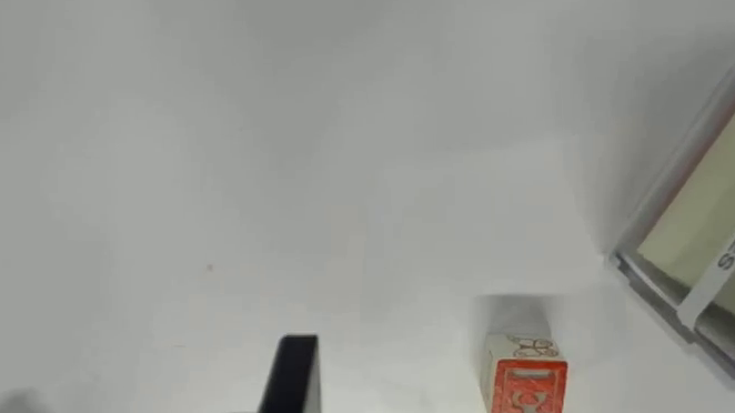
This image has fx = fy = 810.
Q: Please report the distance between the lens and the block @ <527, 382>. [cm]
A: 32.9cm
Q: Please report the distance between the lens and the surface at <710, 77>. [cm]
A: 33.4cm
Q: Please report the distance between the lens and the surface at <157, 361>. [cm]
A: 36.1cm
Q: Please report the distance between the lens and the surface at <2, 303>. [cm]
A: 35.3cm
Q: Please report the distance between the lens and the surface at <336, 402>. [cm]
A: 36.7cm
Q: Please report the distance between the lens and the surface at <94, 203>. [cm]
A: 34.4cm
